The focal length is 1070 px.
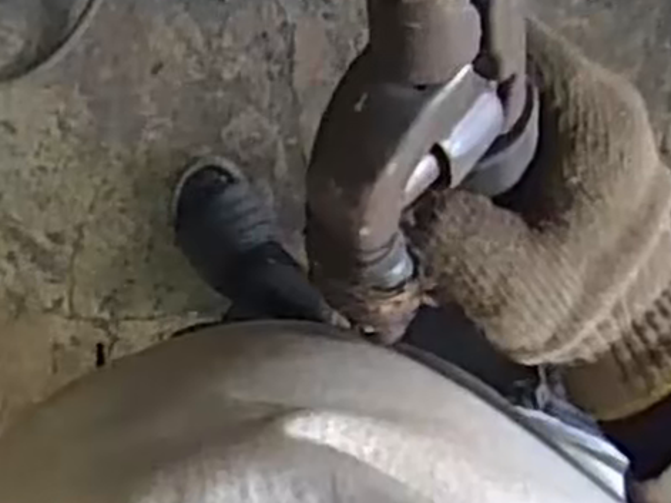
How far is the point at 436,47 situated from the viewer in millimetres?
239

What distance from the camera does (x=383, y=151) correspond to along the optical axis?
0.25 metres

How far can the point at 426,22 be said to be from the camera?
0.757 ft

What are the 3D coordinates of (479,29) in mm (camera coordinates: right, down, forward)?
(34, -52, 247)

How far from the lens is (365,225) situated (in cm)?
27.0

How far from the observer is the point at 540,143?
0.32 metres

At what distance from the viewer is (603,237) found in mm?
325

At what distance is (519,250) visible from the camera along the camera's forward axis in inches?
12.53

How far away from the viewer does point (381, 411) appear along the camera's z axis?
32.2 centimetres

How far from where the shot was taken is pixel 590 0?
1169 millimetres

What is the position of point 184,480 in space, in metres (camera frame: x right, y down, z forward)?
(-0.039, 0.058, 0.281)

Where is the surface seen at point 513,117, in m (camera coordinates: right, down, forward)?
(0.051, -0.038, 0.303)

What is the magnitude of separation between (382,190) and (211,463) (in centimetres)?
8.4
